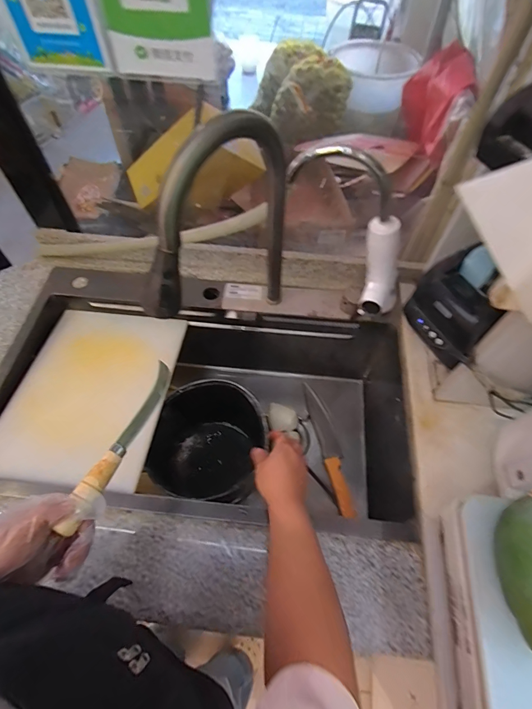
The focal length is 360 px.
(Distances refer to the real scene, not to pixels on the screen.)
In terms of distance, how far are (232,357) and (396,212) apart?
3.318 ft

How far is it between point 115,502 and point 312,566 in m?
0.316

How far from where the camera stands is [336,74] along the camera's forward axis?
2.059 m

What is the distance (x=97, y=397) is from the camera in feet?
2.182

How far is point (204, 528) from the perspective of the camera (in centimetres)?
52.6

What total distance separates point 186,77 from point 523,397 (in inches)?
26.58

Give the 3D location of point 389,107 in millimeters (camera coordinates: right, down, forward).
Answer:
(746, -1498, 2211)

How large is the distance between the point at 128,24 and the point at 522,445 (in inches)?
30.65

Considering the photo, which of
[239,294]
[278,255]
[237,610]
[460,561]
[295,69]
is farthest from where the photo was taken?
[295,69]

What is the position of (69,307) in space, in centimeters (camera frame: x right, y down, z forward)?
(-41.8, -10.1, 77.5)

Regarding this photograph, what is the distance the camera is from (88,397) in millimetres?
662

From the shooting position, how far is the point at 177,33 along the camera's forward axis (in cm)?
50.5

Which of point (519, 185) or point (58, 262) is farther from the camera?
point (58, 262)

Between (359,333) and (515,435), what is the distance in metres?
0.340

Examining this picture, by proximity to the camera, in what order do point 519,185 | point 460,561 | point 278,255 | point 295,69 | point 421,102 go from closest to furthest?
point 519,185 < point 460,561 < point 278,255 < point 421,102 < point 295,69

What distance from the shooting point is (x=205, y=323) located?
0.779 meters

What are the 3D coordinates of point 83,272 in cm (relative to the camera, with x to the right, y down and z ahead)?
(-39.3, -17.7, 78.8)

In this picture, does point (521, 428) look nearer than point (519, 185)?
No

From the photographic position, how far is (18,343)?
0.683 metres

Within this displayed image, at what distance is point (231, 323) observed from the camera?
768 millimetres

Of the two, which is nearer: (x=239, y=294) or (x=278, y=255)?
(x=278, y=255)

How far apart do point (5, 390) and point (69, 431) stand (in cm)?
13.7

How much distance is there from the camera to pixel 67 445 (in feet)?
2.047
